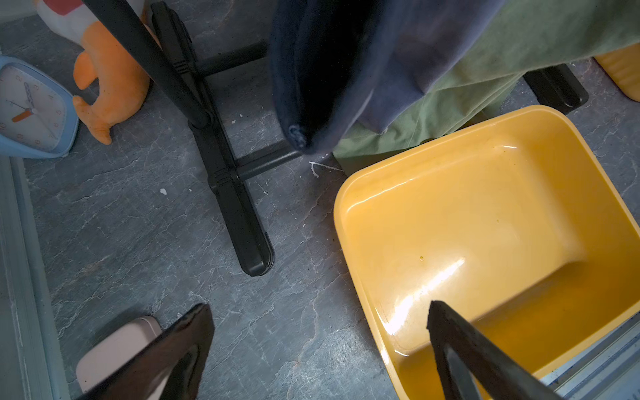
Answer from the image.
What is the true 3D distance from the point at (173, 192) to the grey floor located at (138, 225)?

5.6 cm

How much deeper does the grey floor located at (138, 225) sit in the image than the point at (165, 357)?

21.6 cm

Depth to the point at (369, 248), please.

30.1 cm

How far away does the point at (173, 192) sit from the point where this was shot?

30.0 cm

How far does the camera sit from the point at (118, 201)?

29.1 cm

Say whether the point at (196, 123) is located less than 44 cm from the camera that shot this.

yes

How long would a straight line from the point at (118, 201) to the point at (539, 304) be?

56.1 cm

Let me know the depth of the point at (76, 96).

28.8 cm

